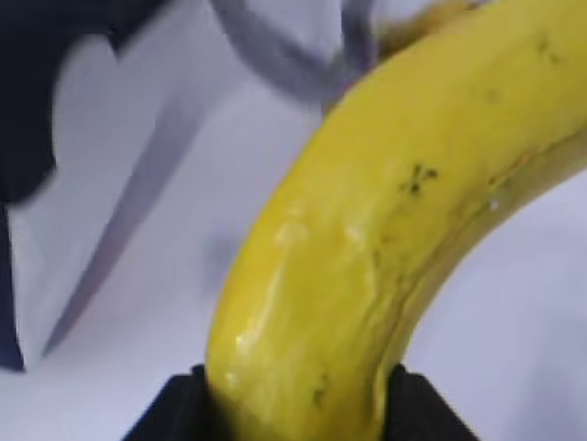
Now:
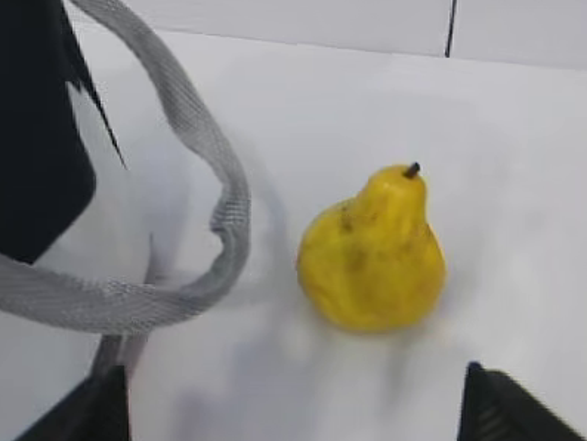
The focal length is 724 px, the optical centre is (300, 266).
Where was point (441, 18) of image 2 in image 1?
out of view
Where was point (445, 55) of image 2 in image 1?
out of view
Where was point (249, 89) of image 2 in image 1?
out of view
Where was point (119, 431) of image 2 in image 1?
on the gripper
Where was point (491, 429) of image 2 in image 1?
on the gripper
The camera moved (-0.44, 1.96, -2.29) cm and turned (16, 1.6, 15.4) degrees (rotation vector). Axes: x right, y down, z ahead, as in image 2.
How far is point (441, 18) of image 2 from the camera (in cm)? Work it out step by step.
Same point in image 1: out of view, so can't triangulate
Estimated depth: about 53.4 cm
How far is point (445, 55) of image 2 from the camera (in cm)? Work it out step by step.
Same point in image 1: out of view, so can't triangulate
Estimated depth: about 55.2 cm
